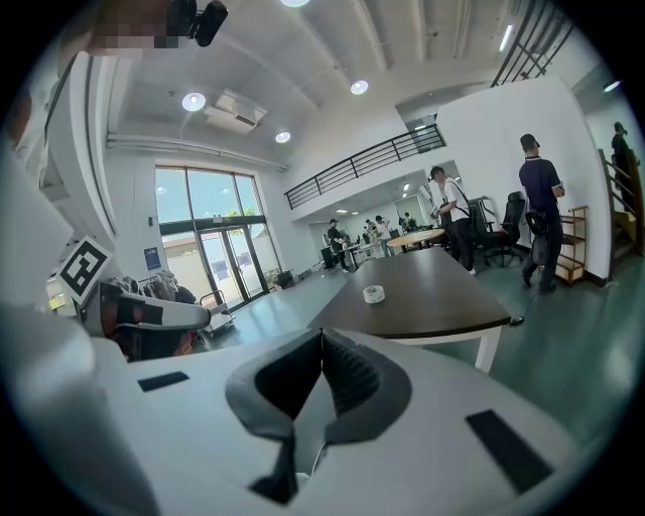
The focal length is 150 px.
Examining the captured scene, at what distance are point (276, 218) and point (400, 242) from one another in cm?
474.0

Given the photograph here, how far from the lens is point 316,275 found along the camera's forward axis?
5.942 m

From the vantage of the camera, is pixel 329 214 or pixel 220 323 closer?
pixel 220 323

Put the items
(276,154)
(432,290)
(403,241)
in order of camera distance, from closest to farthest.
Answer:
(432,290)
(403,241)
(276,154)

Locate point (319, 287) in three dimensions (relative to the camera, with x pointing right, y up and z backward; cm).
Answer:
(-6.9, -96.2, -436.1)

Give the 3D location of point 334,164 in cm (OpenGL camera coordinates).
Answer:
(45.4, 348.3, -534.0)

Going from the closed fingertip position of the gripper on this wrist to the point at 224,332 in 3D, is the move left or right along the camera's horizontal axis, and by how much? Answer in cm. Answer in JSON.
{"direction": "left", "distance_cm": 211.9}

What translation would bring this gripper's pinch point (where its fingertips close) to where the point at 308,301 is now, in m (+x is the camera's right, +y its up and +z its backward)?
(-0.311, -1.061, -3.379)

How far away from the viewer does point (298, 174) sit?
19.865 ft

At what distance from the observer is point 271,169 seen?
5991 millimetres

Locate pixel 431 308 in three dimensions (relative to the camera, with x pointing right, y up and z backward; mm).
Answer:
(462, -229, -539)

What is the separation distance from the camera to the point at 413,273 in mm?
958

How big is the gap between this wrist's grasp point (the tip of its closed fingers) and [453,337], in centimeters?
54.7

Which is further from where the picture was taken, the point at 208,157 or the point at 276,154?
the point at 276,154

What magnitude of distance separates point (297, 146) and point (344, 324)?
7.142 meters

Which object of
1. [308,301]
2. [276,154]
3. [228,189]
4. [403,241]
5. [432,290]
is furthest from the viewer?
[276,154]

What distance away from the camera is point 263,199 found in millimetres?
5429

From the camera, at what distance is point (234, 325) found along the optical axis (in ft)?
9.953

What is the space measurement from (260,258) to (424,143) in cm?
699.8

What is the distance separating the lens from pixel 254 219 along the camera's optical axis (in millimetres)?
5188

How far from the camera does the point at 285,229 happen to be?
609.1 centimetres

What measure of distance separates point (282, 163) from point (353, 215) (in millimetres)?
4477

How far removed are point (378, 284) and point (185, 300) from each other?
144.10 inches

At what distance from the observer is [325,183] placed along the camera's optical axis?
5.629 meters

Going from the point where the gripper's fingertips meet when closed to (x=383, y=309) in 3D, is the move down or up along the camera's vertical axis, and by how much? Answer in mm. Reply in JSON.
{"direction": "down", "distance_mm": 212}

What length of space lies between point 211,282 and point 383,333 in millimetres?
4534

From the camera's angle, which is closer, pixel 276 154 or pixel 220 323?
pixel 220 323
